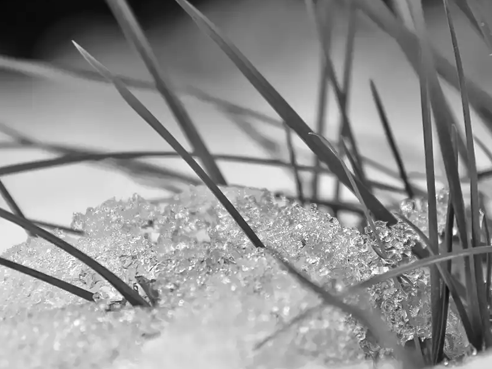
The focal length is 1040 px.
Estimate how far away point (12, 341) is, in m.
0.096
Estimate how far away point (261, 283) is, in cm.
10.0
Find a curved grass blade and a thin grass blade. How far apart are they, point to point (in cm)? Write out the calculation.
Curved grass blade: pixel (91, 160), depth ≈ 11.7 cm
Thin grass blade: pixel (171, 142), depth ≈ 10.7 cm
Difference across the image ≈ 1.0 cm
Depth difference = 11.7 − 10.7 = 1.0 cm
Distance = √(difference across the image² + depth difference²) = √(1.0² + 1.0²) = 1.4 cm
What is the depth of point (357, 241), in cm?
10.9
